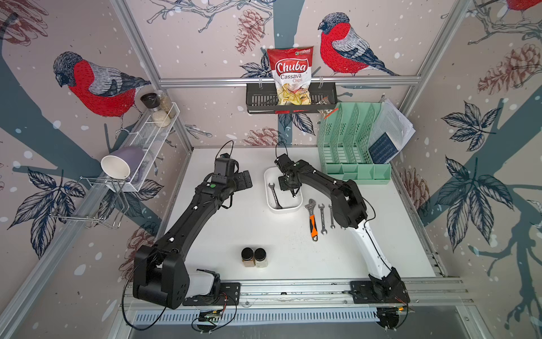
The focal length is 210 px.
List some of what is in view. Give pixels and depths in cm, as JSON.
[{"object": "orange handled adjustable wrench", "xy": [312, 221], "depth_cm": 92.3}, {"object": "black wire hanging basket", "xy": [261, 98], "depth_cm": 96.4}, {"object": "brown spice jar black lid", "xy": [247, 253], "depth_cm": 75.0}, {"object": "green plastic file organizer", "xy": [345, 156], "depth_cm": 118.2}, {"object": "white spice jar black lid", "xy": [260, 260], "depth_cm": 73.6}, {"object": "aluminium rail crossbar", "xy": [384, 81], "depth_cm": 95.1}]
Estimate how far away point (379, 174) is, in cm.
105.4
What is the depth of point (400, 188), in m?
1.099
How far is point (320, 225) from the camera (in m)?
0.922
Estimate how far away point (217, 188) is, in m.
0.593
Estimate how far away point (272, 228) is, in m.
0.925
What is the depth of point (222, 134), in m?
1.228
